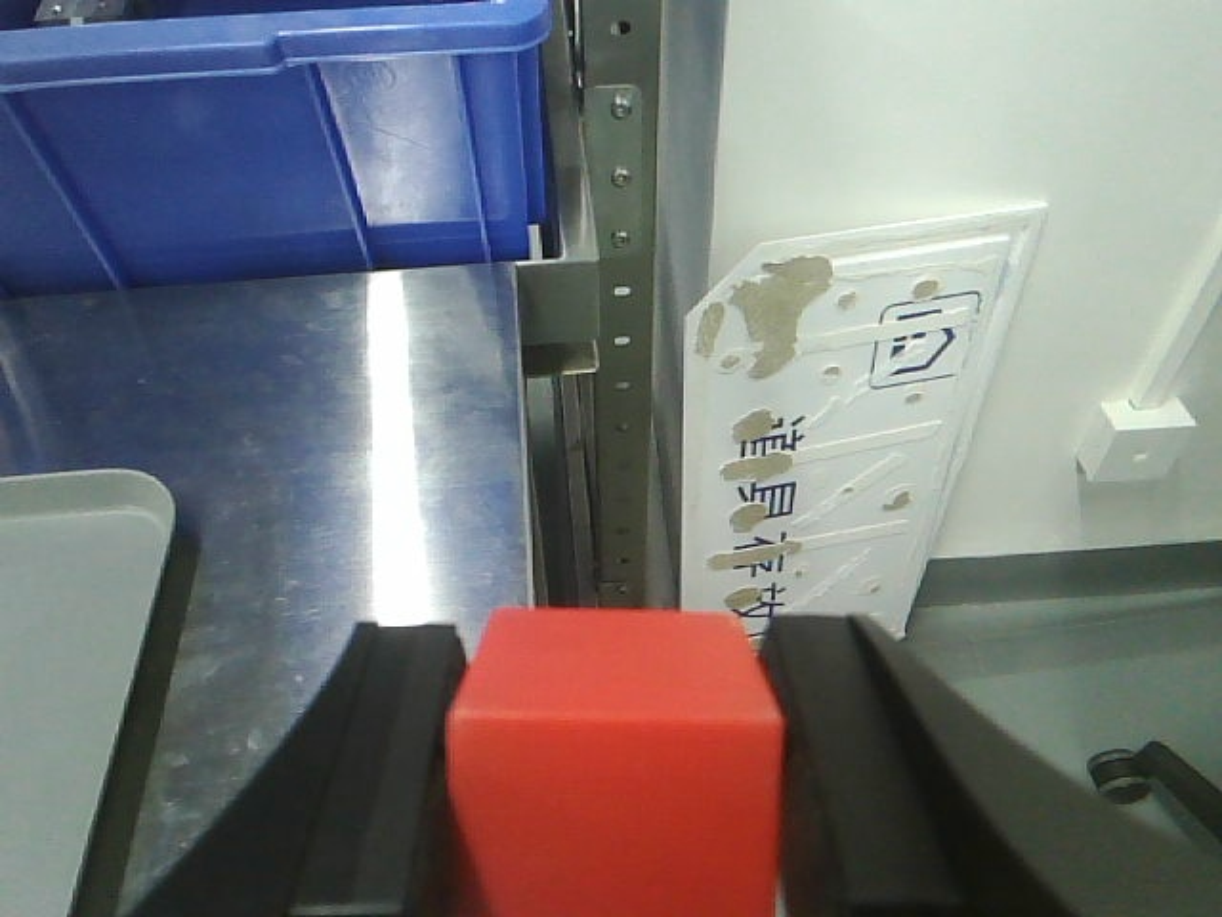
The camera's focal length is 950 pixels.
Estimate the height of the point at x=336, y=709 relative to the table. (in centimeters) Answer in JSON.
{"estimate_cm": 22.0}

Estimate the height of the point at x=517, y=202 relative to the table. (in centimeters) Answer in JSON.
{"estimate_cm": 2.4}

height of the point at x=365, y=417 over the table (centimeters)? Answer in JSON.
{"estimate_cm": 0.0}

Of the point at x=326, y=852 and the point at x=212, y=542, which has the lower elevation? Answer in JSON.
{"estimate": "point at x=212, y=542"}

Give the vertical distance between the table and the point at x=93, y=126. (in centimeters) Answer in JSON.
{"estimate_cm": 9.4}

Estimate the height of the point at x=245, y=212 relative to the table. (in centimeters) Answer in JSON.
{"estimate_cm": 3.7}

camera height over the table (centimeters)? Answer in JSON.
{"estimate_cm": 30.3}

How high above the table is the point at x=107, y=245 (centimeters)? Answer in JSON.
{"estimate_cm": 2.5}

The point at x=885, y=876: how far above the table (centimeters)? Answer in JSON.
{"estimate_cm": 22.5}

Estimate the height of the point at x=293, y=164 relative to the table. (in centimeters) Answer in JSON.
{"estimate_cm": 6.3}

